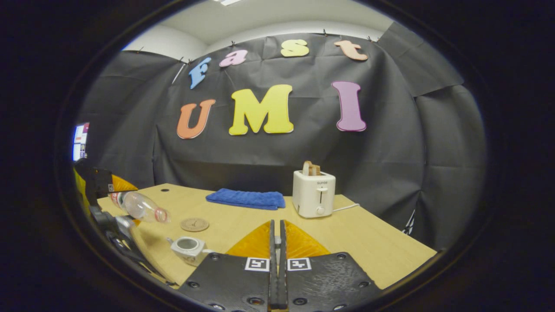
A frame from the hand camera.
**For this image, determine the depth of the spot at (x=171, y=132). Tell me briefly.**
The spot at (x=171, y=132) appears at a camera distance of 82.6 cm.

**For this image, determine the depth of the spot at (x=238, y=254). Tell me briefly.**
The spot at (x=238, y=254) appears at a camera distance of 7.4 cm.

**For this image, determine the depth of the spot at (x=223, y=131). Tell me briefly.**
The spot at (x=223, y=131) appears at a camera distance of 76.5 cm.

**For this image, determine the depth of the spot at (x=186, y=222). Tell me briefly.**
The spot at (x=186, y=222) appears at a camera distance of 33.9 cm.

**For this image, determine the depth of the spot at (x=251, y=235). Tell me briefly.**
The spot at (x=251, y=235) appears at a camera distance of 10.6 cm.

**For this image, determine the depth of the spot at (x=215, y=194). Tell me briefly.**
The spot at (x=215, y=194) appears at a camera distance of 64.1 cm.

